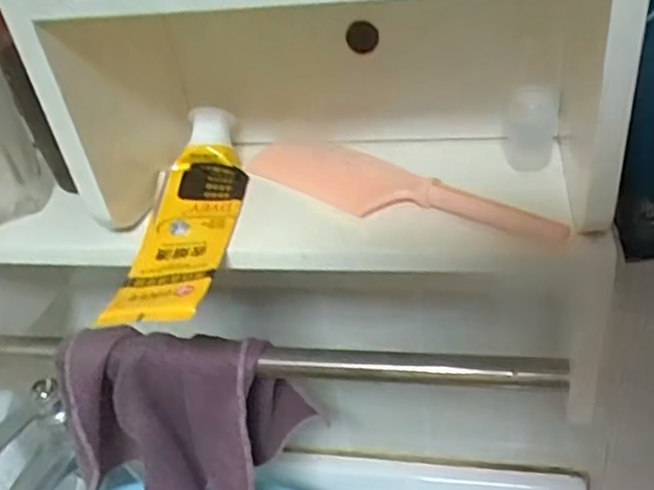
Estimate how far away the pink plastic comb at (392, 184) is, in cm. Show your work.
Edge pixels: (278, 143), (559, 241)
Real size ≈ 15.6 cm
Apparent size = √((559 - 278)² + (241 - 143)²) = 298 px
Focal length ≈ 640 px
Depth = focal length × real size / apparent size = 640 × 15.6 / 298 = 33.5 cm
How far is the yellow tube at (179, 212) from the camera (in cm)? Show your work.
Edge pixels: (229, 112), (133, 324)
Real size ≈ 12.0 cm
Apparent size = √((229 - 133)² + (324 - 112)²) = 233 px
Depth = focal length × real size / apparent size = 640 × 12.0 / 233 = 33.0 cm
